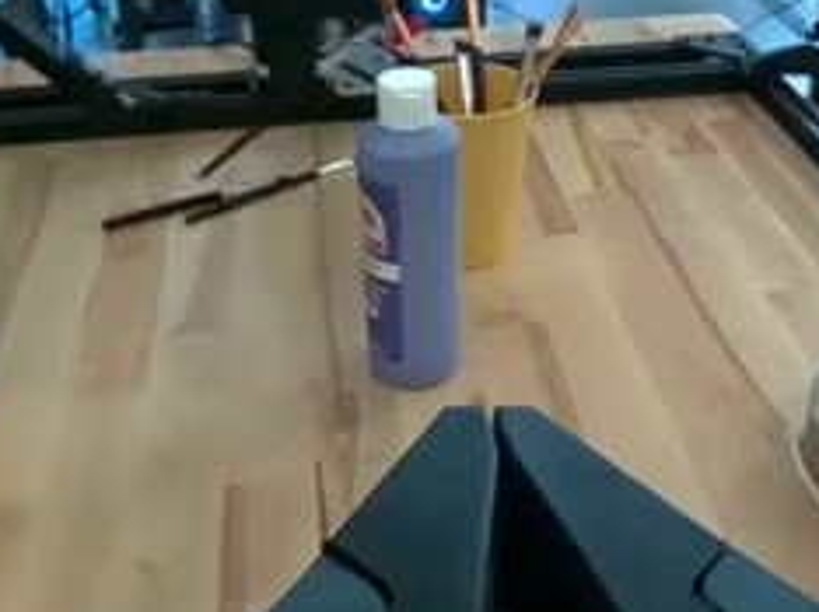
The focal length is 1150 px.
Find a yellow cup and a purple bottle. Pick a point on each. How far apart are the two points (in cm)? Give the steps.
Yellow cup: pixel (498, 134), depth ≈ 64.1 cm
Purple bottle: pixel (404, 145), depth ≈ 52.8 cm
Difference in the image plane ≈ 5.6 cm
Depth difference = 64.1 − 52.8 = 11.3 cm
Distance = √(difference in the image plane² + depth difference²) = √(5.6² + 11.3²) = 12.6 cm
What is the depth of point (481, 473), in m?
0.09
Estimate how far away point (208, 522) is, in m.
0.51
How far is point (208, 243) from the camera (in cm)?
73.2
